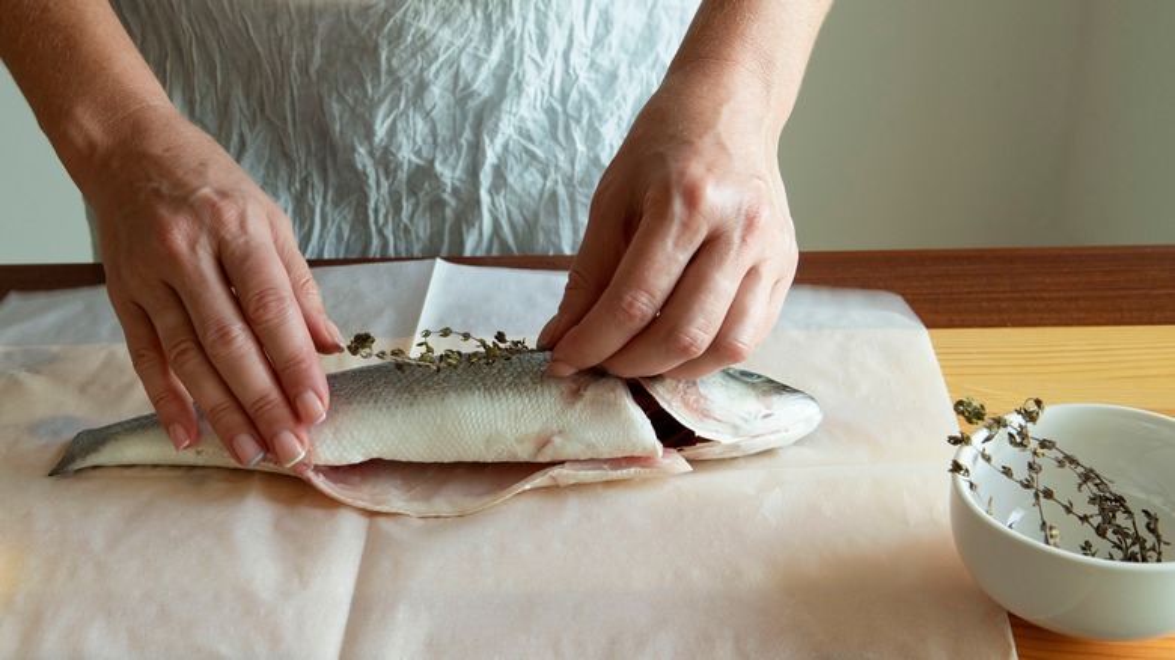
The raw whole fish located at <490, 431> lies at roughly 75.6 cm from the camera.
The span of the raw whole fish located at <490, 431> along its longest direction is 33.5 cm.
